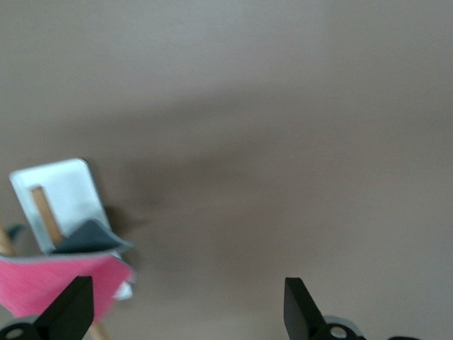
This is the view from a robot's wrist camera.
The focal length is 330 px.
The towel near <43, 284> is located 0.271 m from the end effector's fingertips.
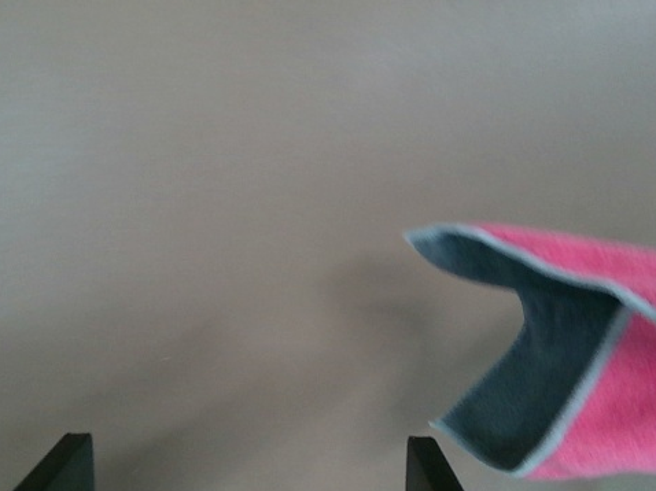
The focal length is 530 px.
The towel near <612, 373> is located 0.249 m from the end effector's fingertips.
